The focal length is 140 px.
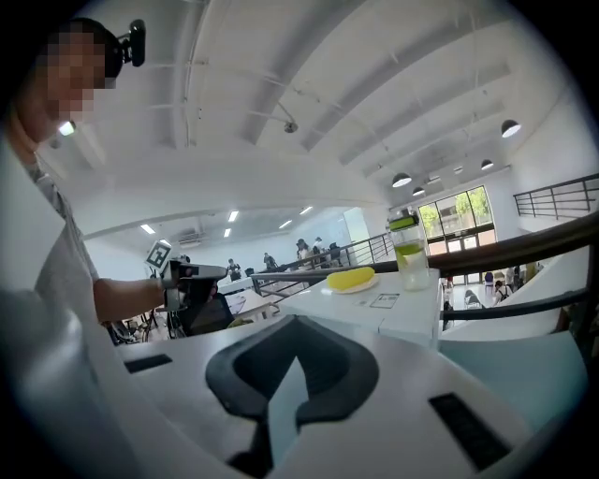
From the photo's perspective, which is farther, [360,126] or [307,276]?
[360,126]

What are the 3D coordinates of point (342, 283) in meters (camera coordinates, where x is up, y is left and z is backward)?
(-0.114, -0.125, -0.397)

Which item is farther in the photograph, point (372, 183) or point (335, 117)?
point (372, 183)

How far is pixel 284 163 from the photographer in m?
2.886

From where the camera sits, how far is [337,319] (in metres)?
0.253

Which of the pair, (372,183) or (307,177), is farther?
(372,183)

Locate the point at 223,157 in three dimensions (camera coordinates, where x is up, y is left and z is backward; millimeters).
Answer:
(1549, 1359, -2122)

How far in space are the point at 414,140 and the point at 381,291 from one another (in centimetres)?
547.4

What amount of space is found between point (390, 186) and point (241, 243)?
24.754 ft

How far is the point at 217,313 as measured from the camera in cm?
89.6

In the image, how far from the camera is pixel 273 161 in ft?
8.938

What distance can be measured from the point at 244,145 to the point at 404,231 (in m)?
3.145

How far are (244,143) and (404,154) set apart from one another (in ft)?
15.669

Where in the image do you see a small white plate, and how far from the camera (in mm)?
(366, 285), 365 mm

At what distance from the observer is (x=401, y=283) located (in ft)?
1.008

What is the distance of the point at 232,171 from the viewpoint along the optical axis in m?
2.191

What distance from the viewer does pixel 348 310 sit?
275 mm

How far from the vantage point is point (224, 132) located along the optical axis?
197.7 centimetres
